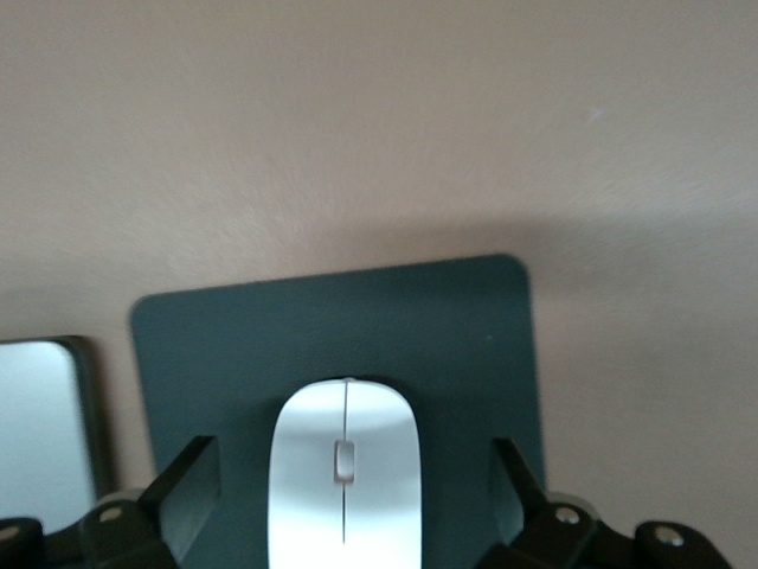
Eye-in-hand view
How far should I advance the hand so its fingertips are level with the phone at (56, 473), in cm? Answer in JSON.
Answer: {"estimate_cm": 1.5}
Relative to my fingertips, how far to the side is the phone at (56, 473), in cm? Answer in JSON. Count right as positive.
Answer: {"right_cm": -11.9}
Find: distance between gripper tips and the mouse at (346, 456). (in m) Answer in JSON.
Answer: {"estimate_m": 0.004}
